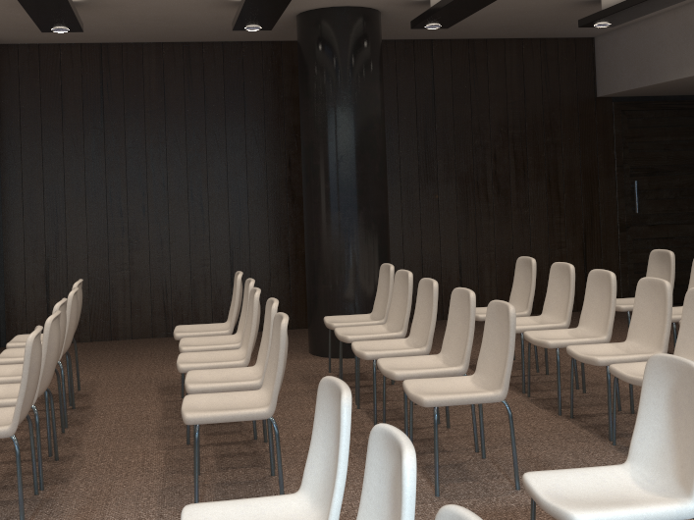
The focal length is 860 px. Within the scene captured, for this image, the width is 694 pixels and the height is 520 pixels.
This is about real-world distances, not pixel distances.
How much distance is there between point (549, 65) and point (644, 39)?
118cm

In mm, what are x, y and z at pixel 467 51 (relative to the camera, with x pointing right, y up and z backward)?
(1366, 2358, -9645)

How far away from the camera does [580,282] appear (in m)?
10.1

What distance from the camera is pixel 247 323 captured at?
18.9ft

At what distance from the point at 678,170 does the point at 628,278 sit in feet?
4.66

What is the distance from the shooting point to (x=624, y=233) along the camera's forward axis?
33.5 ft

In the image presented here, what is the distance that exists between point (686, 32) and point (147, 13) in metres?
5.09

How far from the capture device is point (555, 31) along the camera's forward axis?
9.44 m

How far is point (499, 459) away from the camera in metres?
4.94

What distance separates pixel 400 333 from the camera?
628cm

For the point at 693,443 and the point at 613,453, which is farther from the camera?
the point at 613,453

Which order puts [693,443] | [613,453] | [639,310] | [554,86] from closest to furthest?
[693,443] → [613,453] → [639,310] → [554,86]

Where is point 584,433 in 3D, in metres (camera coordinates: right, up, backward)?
(1.42, -1.03, -5.41)

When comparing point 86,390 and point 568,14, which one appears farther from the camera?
point 568,14

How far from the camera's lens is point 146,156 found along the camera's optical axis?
29.5 ft

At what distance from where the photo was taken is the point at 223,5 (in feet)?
23.8

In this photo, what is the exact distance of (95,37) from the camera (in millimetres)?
8484

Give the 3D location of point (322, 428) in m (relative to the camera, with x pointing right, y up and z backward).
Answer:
(-0.09, -0.57, -3.03)

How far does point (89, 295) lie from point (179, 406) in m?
3.18

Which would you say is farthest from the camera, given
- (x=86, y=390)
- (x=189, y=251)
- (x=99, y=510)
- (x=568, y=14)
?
(x=189, y=251)

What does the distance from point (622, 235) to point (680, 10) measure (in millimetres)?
2829

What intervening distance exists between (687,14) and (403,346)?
4.72m
